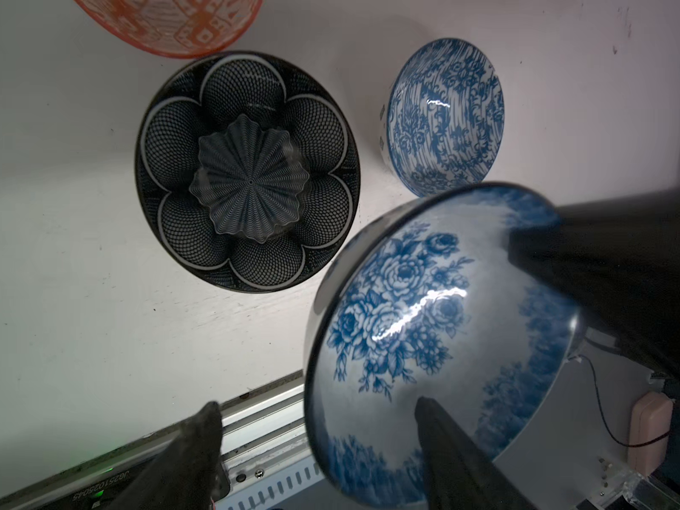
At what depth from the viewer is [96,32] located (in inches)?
7.28

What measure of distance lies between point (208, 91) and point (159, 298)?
172 mm

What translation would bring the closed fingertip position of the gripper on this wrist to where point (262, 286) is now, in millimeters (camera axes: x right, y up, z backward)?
(-39, 33, -64)

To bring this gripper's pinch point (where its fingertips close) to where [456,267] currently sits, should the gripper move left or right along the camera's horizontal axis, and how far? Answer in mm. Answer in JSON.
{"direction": "right", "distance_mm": 60}

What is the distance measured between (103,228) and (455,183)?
299 mm

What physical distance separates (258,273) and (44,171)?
0.575 ft

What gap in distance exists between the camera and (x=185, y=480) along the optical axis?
0.067 meters

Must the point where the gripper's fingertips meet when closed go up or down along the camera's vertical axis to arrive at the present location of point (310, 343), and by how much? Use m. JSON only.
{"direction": "up", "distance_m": 0.027}

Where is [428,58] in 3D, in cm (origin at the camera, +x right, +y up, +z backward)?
(6.9, 14.6, -23.0)

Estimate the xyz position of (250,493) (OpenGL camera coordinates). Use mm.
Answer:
(-99, -245, -311)

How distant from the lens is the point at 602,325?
107mm

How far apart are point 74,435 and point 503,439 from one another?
32.5 centimetres

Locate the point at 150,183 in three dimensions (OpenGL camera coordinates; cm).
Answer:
(-9.1, 3.2, -13.1)

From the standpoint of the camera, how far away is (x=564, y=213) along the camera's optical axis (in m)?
0.103

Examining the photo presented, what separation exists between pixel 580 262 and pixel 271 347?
0.829 feet

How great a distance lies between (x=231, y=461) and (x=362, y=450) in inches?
10.15

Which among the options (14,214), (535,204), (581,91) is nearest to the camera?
(535,204)

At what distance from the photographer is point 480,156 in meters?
0.271

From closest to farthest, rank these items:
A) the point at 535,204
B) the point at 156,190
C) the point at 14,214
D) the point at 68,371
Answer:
the point at 535,204 → the point at 156,190 → the point at 14,214 → the point at 68,371

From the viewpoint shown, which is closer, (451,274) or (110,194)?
(451,274)

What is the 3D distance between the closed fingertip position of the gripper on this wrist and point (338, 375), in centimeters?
2.4

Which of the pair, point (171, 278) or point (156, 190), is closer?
point (156, 190)

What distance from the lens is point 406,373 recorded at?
14.1cm

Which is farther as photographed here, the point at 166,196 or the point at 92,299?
the point at 92,299

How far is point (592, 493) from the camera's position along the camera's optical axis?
631mm

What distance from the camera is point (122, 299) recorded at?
22.5cm

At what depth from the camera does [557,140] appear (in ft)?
1.209
